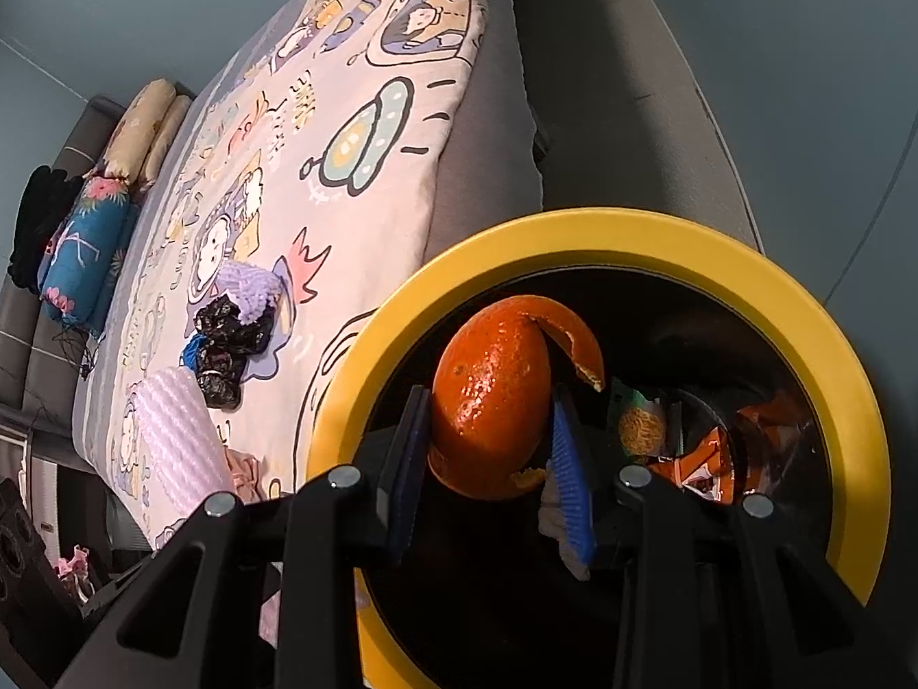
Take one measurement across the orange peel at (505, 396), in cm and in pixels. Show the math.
Real span ~ 6.6 cm
Edges: (446, 486), (565, 307)
Apparent span = sqrt((565 - 446)**2 + (486 - 307)**2) = 215 px
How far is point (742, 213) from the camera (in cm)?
65.0
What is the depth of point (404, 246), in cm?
34.1
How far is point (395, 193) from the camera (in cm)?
36.7
